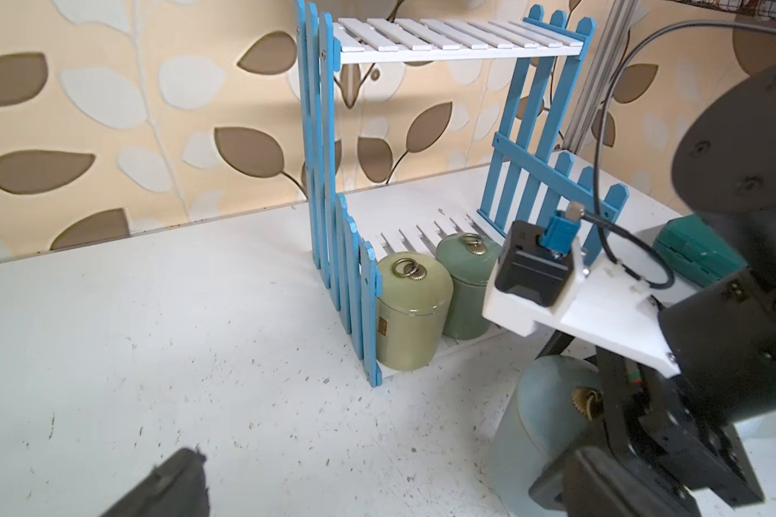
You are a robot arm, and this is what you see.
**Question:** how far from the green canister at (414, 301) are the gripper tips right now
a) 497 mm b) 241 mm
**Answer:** b

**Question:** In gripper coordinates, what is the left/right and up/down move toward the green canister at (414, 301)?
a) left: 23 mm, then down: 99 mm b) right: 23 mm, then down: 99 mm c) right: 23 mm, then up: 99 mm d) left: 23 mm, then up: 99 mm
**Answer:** b

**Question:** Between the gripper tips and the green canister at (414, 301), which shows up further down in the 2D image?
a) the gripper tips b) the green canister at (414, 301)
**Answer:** a

